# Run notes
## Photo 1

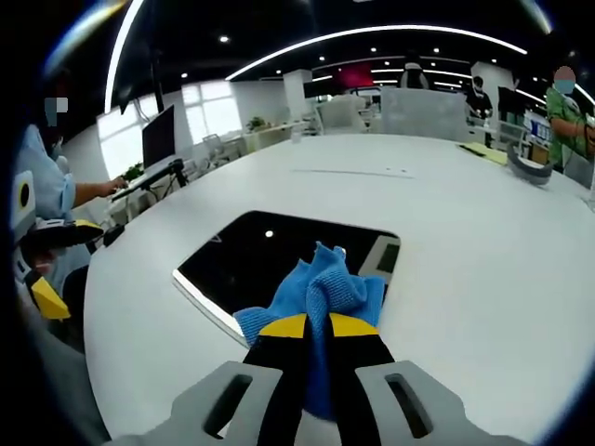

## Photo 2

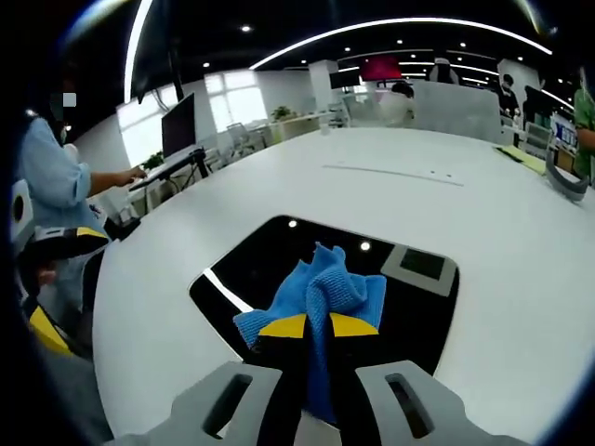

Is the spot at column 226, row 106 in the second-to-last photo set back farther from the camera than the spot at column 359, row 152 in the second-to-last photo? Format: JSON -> {"result": true}
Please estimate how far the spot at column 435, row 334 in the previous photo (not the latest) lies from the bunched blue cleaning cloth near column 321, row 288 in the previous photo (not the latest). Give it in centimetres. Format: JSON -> {"result_cm": 9.3}
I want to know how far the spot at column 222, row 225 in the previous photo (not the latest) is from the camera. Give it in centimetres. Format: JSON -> {"result_cm": 29.6}
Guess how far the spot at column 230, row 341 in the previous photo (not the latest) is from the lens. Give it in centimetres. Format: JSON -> {"result_cm": 12.8}
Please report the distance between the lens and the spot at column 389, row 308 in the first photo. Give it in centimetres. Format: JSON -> {"result_cm": 13.1}
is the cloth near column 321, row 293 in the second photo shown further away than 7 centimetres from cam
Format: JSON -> {"result": true}
